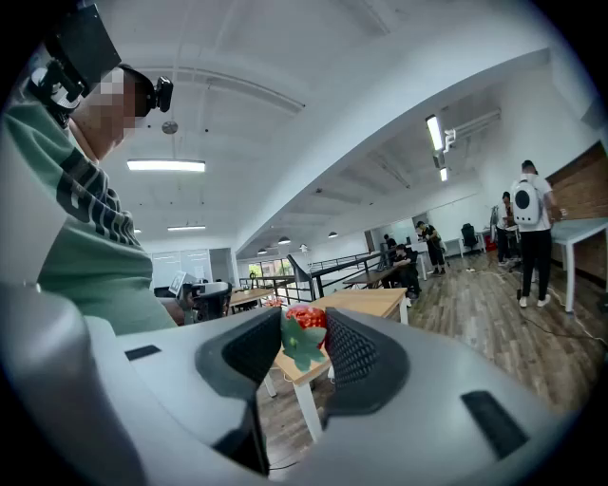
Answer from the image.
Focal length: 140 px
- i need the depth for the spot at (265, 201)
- 2977 mm
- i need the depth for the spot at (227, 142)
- 2312 mm
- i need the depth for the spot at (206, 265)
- 4943 mm
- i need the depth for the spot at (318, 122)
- 1582 mm
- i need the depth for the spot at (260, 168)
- 3131 mm
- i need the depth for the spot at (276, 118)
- 2047 mm
